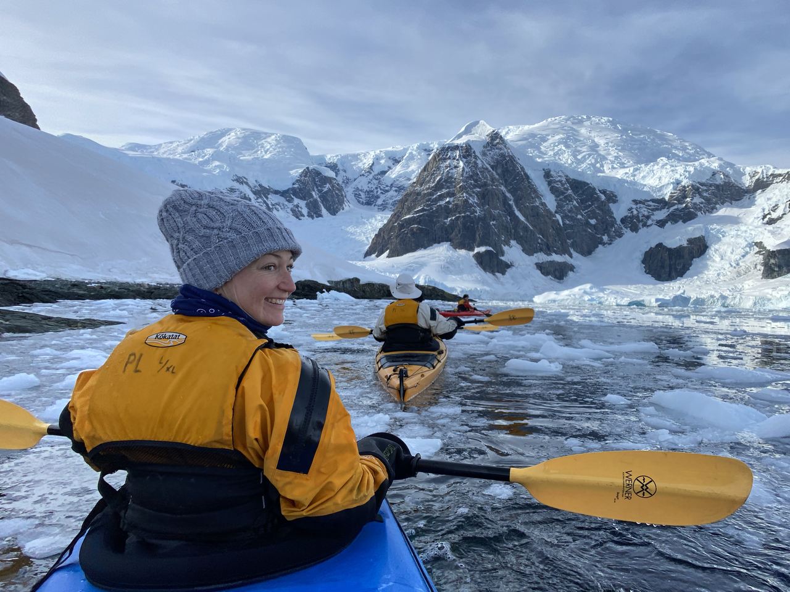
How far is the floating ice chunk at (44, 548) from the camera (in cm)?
234.0
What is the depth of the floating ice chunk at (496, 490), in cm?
327.0
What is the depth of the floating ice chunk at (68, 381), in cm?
556.2
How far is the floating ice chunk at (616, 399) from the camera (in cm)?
595.3
